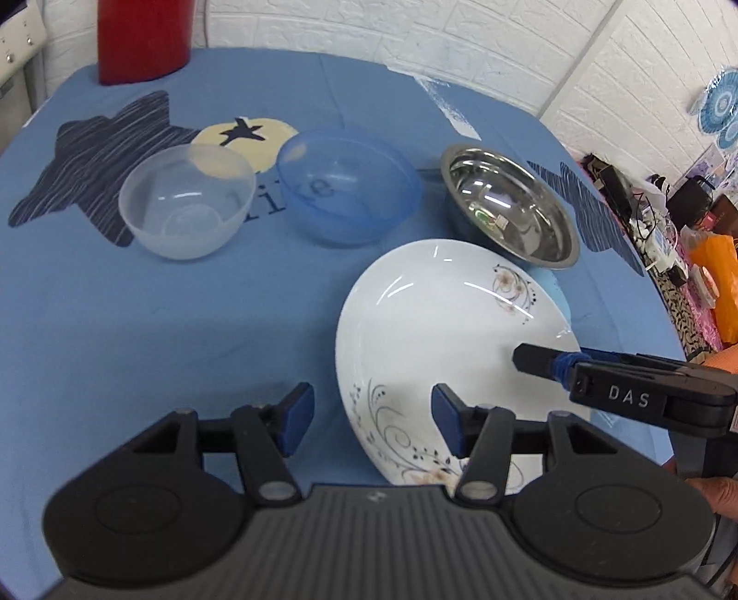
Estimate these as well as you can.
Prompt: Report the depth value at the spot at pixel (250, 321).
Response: 194 mm.

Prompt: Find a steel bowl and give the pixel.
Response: (508, 208)

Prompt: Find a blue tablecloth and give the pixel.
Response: (139, 323)

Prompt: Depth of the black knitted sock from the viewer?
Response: Not found.

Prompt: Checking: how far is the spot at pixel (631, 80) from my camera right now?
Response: 524 mm.

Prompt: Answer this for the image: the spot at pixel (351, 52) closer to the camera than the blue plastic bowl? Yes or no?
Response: No.

